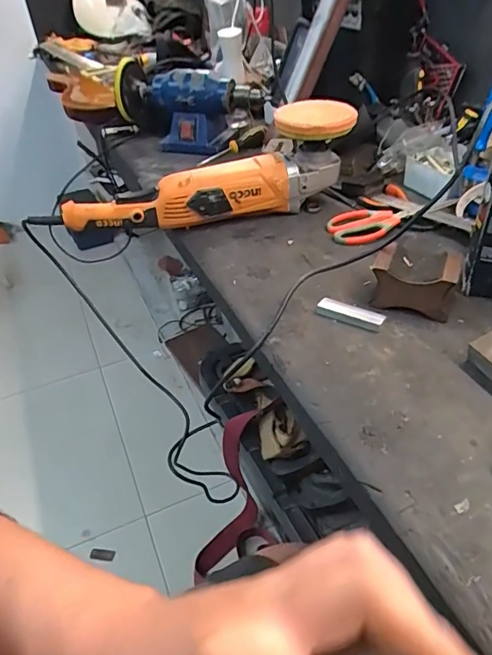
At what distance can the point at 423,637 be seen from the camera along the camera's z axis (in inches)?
6.62

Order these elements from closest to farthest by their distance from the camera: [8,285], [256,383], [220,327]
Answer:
[256,383] < [220,327] < [8,285]

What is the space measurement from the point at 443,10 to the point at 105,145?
77.4cm

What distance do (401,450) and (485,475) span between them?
0.236 feet

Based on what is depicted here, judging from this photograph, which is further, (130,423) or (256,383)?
(130,423)

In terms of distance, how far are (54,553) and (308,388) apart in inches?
10.85

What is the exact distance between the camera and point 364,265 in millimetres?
608

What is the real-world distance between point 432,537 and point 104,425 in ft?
4.63

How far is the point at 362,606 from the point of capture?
17.6 cm

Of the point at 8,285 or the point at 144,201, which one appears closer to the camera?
the point at 144,201

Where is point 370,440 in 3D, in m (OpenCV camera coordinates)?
(0.116, 0.105, 0.437)

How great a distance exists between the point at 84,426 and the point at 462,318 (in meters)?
1.38

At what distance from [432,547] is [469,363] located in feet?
0.70

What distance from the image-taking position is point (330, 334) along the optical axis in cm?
55.3

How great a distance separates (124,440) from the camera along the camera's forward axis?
1597 millimetres

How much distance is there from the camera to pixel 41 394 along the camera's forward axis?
1.59m

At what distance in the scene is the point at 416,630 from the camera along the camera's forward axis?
0.17 metres

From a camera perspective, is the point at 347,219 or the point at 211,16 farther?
the point at 211,16

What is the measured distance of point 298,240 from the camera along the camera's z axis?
0.73 m

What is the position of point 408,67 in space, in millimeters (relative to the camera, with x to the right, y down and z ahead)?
(301, -480, 894)

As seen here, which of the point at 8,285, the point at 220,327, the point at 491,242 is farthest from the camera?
the point at 8,285

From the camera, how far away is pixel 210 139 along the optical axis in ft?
3.63

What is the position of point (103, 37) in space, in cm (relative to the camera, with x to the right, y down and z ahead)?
(-62.2, -127.1, 218.2)
